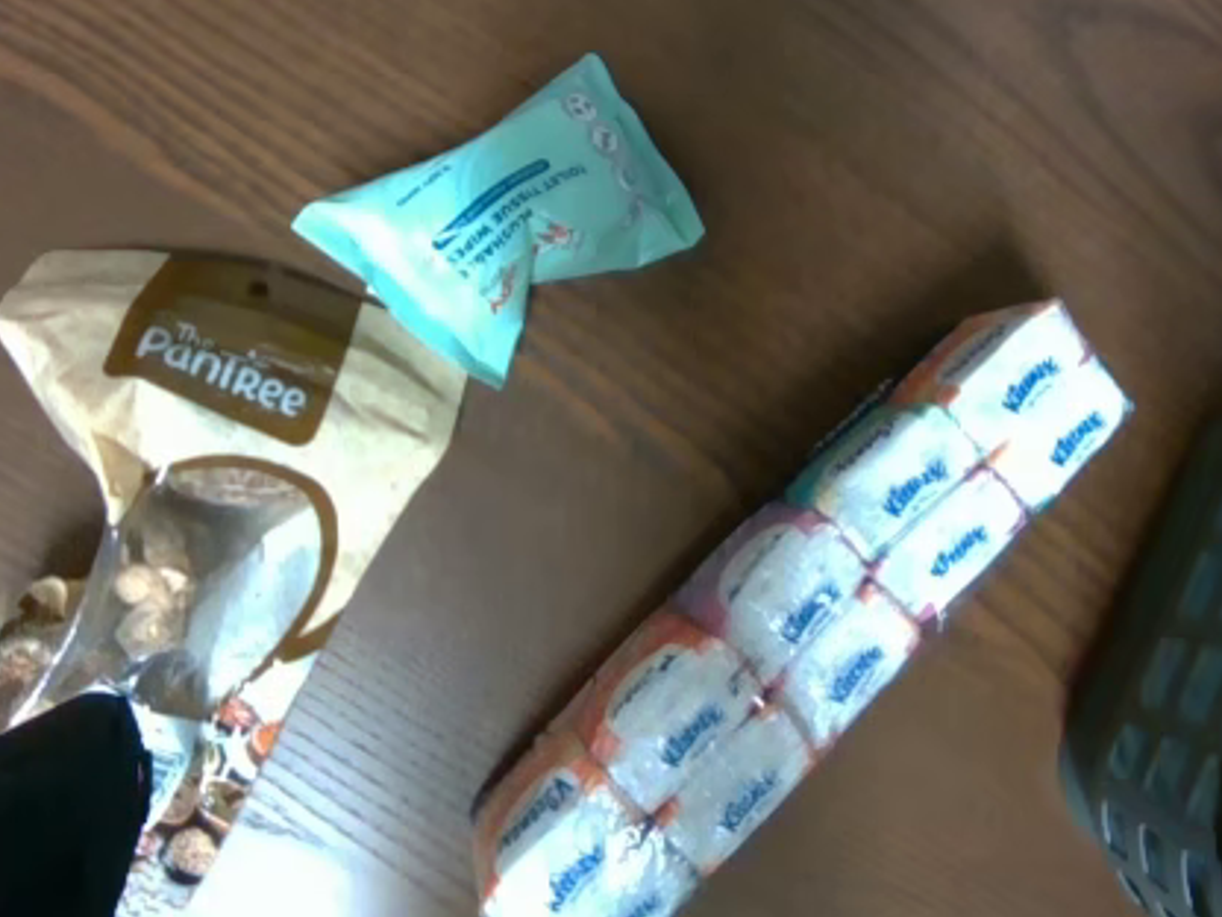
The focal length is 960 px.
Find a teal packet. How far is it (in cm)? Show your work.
Position in the image: (553, 204)
Edge pixels: (388, 306), (647, 138)
Size in pixels = √((647 - 388)² + (306 - 138)²) = 309 px
True size ≈ 11.4 cm
Depth = focal length · true size / size in pixels = 960 · 11.4 / 309 = 35.4 cm
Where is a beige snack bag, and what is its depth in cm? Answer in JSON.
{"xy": [248, 398], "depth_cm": 31.1}
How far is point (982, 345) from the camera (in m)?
0.321
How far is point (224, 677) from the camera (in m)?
0.329
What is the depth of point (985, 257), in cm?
39.8
